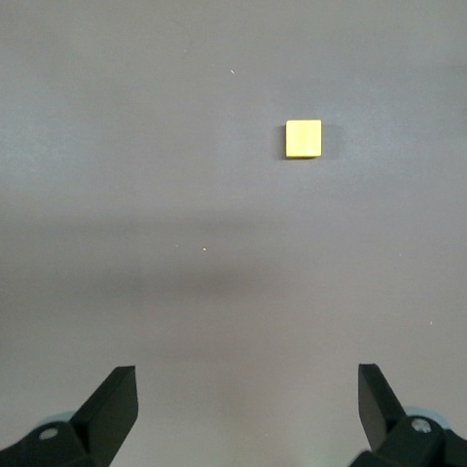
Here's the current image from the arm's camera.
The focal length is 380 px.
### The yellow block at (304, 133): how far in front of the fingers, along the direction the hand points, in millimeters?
Only counting the approach direction, the yellow block at (304, 133) is forward of the fingertip plane by 393 mm.

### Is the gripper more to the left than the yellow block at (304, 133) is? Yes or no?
yes

